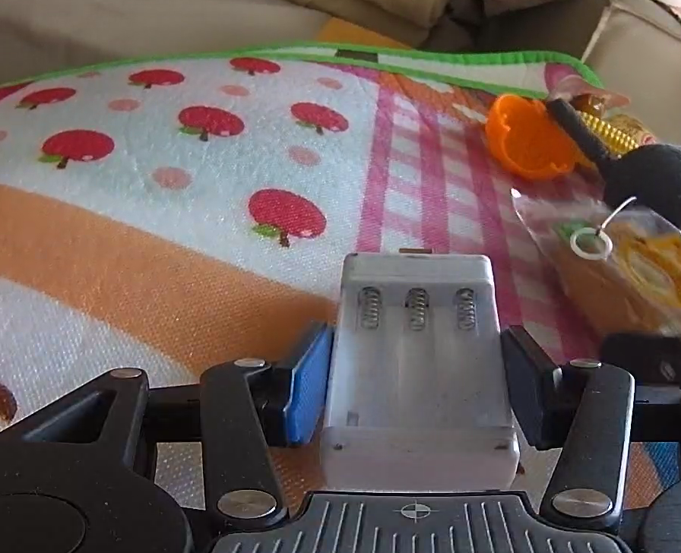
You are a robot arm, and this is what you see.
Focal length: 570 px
Of the surface at column 203, row 334 and the surface at column 329, row 40, the one nearer the lens is the surface at column 203, row 334.
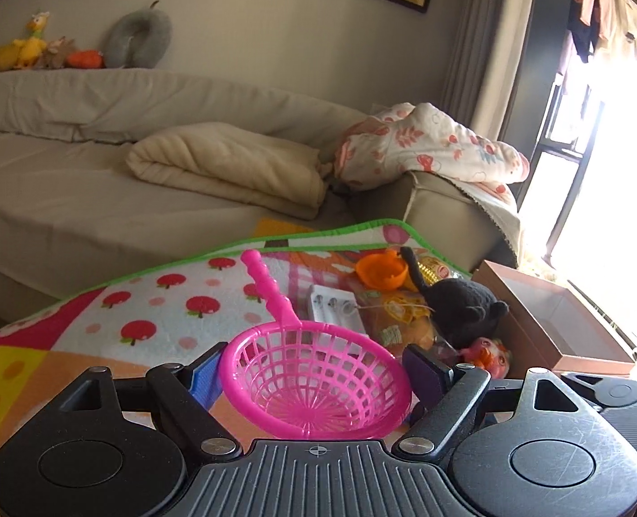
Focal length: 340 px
Of the surface at column 338, row 282 and the surface at column 184, row 48, the one nearer the lens is the surface at column 338, row 282.
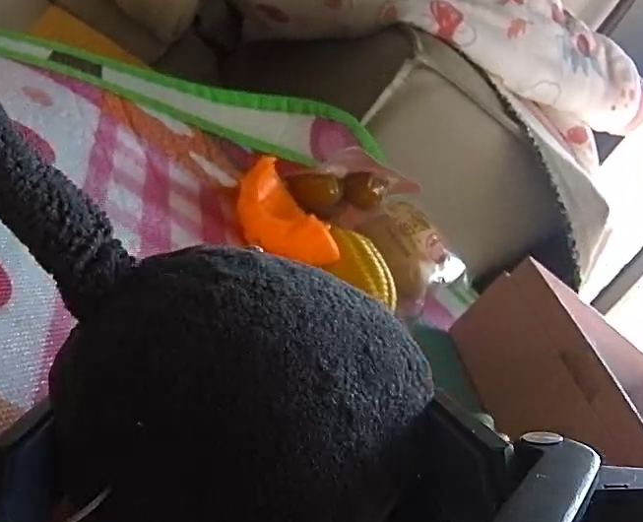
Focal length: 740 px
Of the surface at column 340, row 178 and the surface at column 574, row 456, the one nearer the lens is the surface at column 574, row 456.
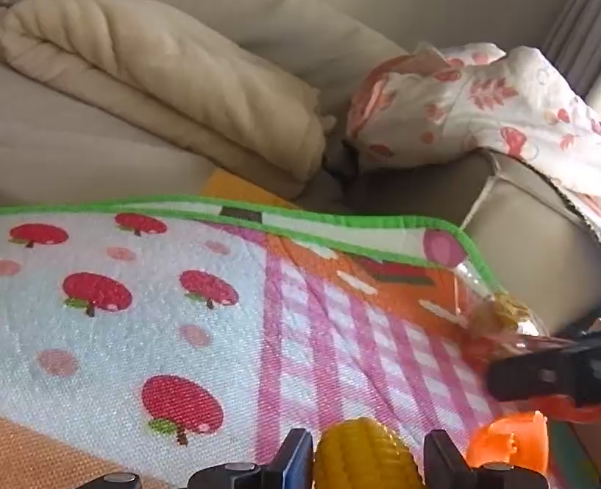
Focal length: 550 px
Of the surface at column 93, row 368 and the surface at column 115, row 292, the one nearer the lens is the surface at column 93, row 368.
